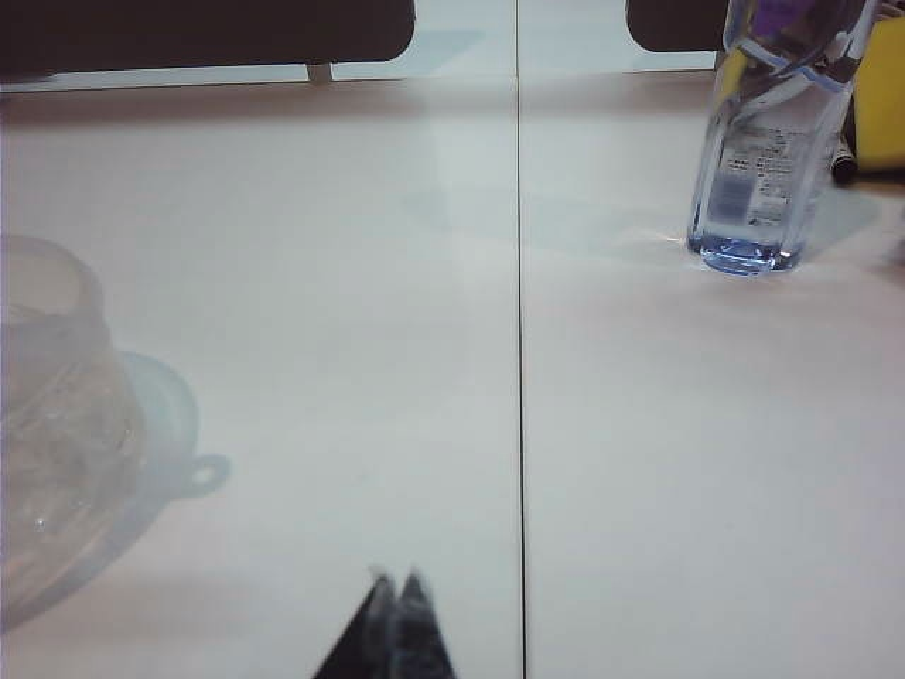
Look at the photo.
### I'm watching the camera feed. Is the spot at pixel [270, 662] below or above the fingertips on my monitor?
below

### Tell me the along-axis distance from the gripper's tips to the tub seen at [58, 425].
approximately 0.110m

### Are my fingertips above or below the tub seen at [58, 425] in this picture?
below

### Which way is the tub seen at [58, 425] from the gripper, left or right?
left

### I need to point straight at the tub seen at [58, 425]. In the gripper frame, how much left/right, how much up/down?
0.133m left, then 0.061m down

